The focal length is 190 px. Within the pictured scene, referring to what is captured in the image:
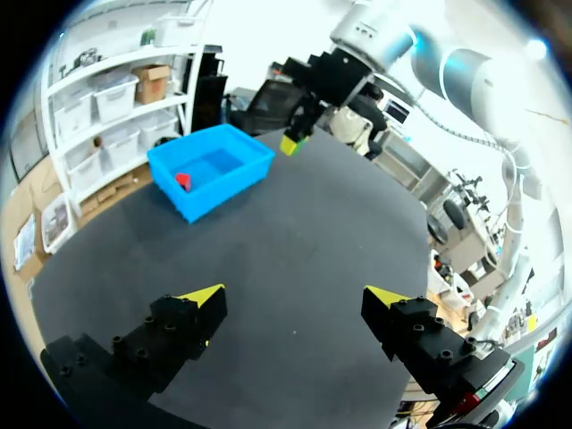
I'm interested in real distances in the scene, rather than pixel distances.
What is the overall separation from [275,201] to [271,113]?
112.1cm

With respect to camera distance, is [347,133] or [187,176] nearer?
[187,176]

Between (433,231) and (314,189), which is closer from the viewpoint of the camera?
(314,189)

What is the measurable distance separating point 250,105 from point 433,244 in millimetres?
2086

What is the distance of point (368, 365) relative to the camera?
23.3 cm

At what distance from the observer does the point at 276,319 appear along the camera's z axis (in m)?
0.248

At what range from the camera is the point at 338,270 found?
0.345 metres

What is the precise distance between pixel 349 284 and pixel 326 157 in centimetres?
45.8

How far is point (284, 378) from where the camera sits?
0.191 meters

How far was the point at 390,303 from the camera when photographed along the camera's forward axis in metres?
0.088

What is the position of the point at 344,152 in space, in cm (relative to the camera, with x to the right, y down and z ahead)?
(21.1, -27.8, 73.6)

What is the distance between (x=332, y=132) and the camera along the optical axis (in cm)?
193.1

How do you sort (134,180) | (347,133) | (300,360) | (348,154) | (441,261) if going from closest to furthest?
(300,360) → (348,154) → (134,180) → (441,261) → (347,133)

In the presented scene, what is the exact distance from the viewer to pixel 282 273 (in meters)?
0.301

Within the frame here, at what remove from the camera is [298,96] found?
47.14 inches

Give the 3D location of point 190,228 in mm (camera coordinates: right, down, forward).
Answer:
(-177, 16, 288)

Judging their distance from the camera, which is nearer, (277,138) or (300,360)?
(300,360)

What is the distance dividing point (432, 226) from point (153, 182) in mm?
1701

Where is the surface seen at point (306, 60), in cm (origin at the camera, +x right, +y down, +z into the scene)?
(19.1, -253.4, 222.5)

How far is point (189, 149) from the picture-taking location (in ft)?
1.186

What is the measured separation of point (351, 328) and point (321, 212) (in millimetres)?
263

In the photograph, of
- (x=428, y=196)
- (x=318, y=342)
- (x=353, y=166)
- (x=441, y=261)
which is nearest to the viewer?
(x=318, y=342)

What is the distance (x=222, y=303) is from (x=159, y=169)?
272 millimetres
